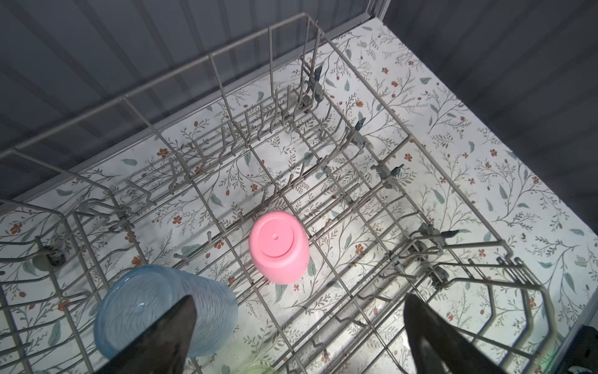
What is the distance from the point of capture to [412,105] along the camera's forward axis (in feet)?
1.564

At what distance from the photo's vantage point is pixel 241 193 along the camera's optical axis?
38.2 centimetres

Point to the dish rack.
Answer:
[210, 55]

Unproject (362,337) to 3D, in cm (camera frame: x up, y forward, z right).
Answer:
(-22.0, 32.9, 9.9)

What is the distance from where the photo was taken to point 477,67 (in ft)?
1.554

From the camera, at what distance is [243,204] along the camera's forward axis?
1.235 feet

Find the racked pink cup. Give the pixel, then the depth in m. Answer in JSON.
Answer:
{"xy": [278, 248], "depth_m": 0.222}

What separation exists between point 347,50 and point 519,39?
32.5 cm

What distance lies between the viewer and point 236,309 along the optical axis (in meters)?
0.281

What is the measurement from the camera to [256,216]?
372 mm

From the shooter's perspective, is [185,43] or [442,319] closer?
[442,319]

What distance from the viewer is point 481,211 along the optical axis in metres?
0.412

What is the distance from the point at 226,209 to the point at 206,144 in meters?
0.129

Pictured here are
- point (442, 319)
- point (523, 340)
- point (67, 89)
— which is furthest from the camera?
point (67, 89)

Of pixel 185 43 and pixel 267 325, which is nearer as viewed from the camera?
pixel 267 325

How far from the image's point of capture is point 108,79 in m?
0.325

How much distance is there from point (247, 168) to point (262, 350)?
0.912 feet

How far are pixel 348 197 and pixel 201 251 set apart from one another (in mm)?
256

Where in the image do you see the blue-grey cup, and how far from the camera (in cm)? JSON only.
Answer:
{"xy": [129, 311], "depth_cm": 16.6}

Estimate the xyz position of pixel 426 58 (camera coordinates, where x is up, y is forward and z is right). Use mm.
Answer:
(316, 550, 335)
